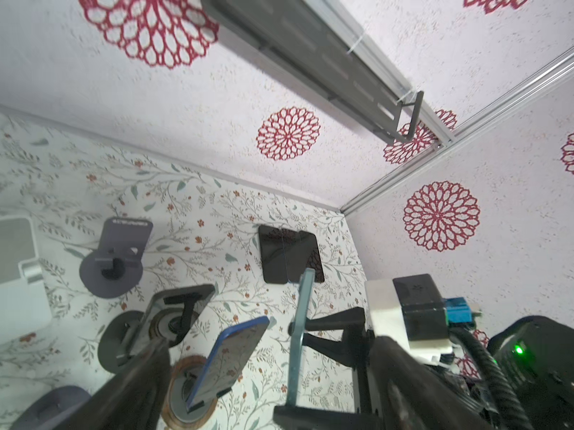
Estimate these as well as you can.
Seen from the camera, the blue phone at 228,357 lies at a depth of 28.5 cm.
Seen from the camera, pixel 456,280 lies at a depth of 72.1 cm.
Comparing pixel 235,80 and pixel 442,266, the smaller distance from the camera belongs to pixel 235,80.
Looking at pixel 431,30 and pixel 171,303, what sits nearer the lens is pixel 171,303.
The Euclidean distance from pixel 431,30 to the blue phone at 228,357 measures 63.4 cm.
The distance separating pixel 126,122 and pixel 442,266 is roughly 90.8 cm.
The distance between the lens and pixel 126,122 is 48.2 cm.
